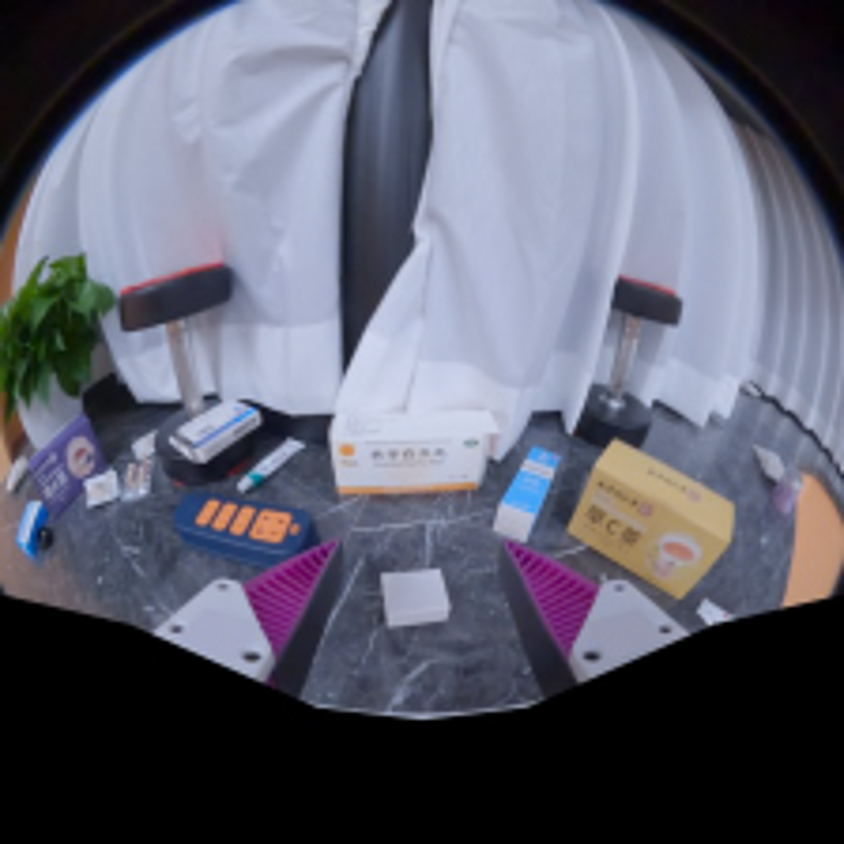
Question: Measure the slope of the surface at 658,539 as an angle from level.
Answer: Approx. 90°.

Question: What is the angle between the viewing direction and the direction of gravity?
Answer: Approx. 59°.

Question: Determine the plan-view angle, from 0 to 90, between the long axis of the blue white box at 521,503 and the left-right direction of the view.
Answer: Approx. 57°.

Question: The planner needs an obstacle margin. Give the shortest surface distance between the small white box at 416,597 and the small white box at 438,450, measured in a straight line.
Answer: Approx. 5 in.

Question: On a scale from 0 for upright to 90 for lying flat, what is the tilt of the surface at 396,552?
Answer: Approx. 90°.

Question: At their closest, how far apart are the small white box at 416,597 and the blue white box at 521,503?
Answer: Approx. 4 in.

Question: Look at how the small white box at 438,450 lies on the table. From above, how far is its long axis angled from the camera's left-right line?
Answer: Approx. 7°.

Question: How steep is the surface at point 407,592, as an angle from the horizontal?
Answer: Approx. 1°.

